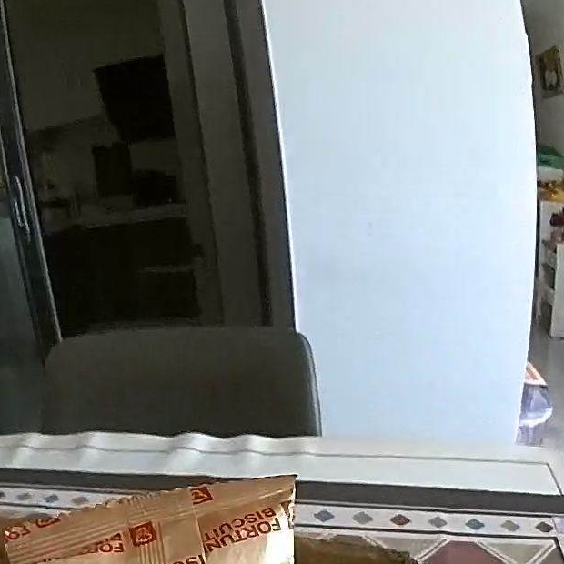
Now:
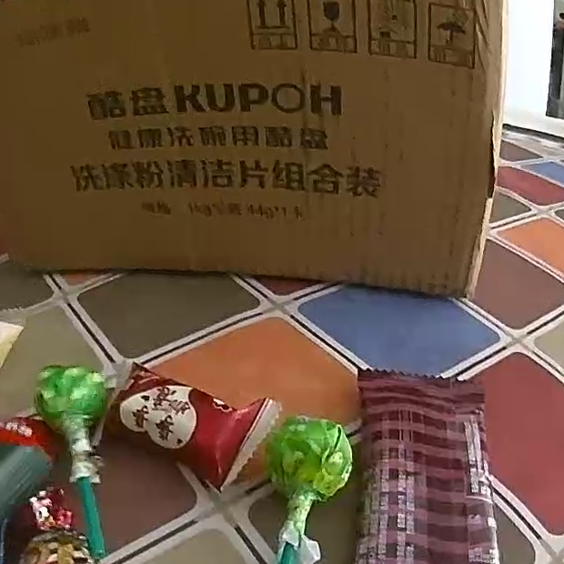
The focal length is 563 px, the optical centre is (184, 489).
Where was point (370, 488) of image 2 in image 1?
out of view
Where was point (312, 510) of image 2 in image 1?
out of view
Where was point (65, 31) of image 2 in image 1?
out of view
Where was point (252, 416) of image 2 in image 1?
out of view
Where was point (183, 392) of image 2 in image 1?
out of view
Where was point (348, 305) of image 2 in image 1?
out of view
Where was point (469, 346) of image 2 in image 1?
out of view
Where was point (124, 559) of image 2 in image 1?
out of view
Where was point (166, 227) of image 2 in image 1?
out of view
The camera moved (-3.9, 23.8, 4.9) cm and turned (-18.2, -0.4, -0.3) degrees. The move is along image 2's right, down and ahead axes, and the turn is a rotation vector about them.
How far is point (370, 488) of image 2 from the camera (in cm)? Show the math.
In image 1: out of view, so can't triangulate
Depth ~ 15.7 cm
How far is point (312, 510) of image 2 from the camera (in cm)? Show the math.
In image 1: out of view, so can't triangulate
Depth ~ 16.4 cm
